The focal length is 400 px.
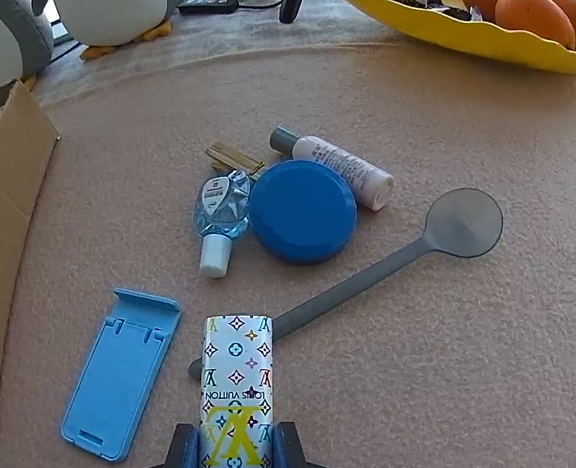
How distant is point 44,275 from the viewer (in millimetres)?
200

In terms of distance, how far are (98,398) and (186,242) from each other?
88 mm

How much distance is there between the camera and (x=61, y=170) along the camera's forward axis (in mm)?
255

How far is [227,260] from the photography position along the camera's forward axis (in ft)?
0.593

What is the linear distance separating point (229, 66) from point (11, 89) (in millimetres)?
168

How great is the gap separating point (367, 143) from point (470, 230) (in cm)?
8.2

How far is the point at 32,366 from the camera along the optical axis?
166 mm

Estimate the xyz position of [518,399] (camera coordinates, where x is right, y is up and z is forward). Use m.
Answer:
(0.100, -0.061, 0.137)

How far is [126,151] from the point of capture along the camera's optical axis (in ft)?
0.829

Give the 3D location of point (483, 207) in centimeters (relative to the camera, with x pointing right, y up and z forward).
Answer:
(9.8, 1.8, 18.5)

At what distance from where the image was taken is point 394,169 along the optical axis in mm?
215

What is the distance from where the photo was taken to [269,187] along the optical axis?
18.1 cm

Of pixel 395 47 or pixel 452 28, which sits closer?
pixel 452 28

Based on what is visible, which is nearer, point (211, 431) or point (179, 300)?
point (211, 431)

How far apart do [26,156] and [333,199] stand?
204mm

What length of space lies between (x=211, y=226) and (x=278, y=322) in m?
0.056

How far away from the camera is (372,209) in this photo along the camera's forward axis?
0.199 metres

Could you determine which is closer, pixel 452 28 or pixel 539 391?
pixel 539 391

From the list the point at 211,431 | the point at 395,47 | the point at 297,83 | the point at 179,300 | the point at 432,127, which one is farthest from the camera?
the point at 395,47

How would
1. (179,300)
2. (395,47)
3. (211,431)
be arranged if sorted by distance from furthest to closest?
1. (395,47)
2. (179,300)
3. (211,431)

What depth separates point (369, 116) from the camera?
24.4cm

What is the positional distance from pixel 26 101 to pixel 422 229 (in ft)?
0.888

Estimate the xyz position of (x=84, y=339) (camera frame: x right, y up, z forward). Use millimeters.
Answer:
(-100, -49, 172)
